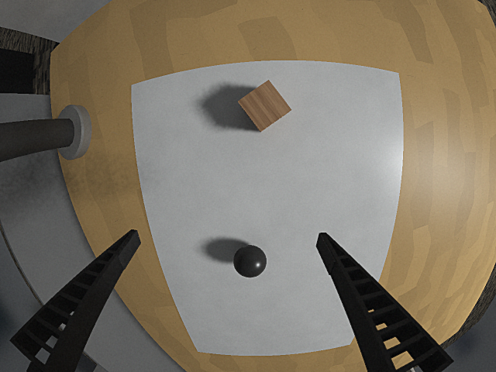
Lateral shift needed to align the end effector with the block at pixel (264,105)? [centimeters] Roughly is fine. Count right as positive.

3

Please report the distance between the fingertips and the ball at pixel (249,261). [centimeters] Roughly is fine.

13

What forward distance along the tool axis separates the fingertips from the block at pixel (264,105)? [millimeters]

105

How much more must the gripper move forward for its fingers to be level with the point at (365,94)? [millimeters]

136

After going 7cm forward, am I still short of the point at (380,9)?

yes

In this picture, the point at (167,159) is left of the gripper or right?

left

